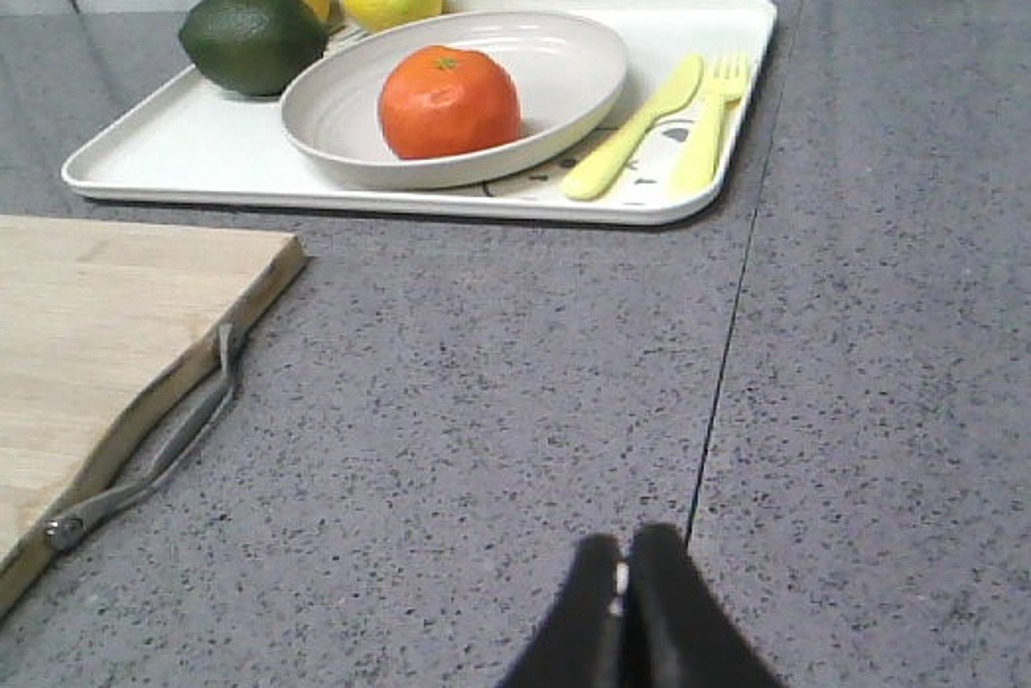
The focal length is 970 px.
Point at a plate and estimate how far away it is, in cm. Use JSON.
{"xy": [564, 64], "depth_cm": 61.4}
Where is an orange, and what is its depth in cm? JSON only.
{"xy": [446, 103], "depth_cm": 47.9}
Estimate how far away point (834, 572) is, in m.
0.305
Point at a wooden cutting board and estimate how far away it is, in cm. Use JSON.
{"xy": [113, 310], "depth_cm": 43.2}
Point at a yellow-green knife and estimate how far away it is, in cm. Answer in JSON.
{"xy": [600, 168], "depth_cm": 50.0}
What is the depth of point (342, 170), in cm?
49.9
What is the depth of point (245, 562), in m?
0.332
